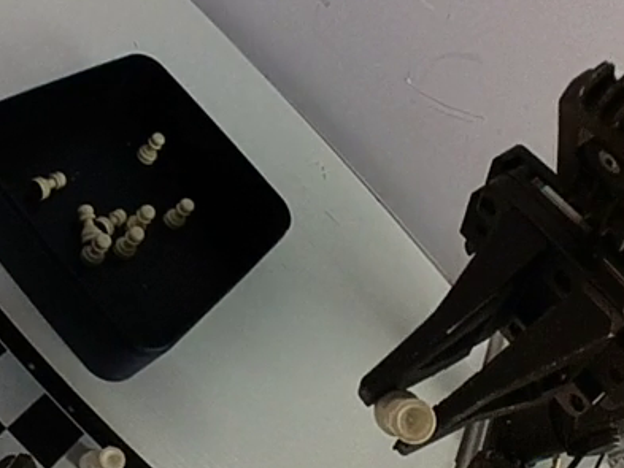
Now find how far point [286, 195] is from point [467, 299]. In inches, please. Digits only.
13.9
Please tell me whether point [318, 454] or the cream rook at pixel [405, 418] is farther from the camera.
point [318, 454]
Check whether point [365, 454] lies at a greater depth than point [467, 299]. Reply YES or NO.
YES
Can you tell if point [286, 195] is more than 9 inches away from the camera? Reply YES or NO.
YES
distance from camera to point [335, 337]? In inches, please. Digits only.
18.2
